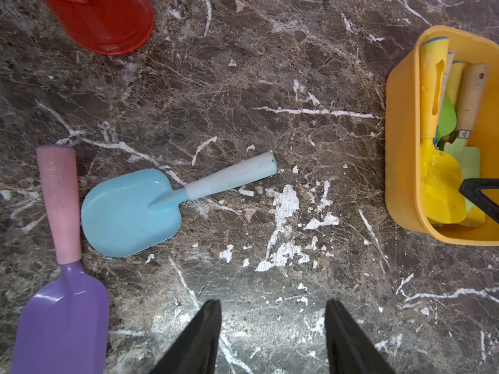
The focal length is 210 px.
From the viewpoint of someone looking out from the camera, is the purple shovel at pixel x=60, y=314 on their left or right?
left
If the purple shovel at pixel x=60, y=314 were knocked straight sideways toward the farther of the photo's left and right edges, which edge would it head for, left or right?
right
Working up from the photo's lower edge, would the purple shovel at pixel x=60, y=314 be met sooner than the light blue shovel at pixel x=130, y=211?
yes
